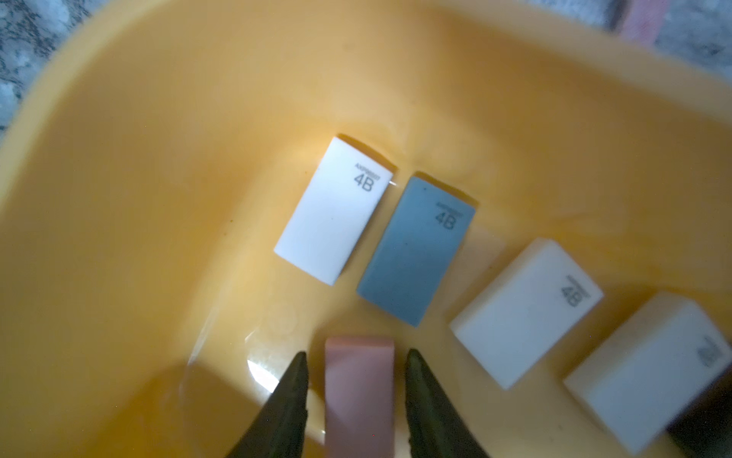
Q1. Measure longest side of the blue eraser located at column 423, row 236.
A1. Estimated 44 millimetres.

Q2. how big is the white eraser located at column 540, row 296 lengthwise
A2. 43 millimetres, roughly.

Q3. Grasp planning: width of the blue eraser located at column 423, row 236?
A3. Just about 25 millimetres.

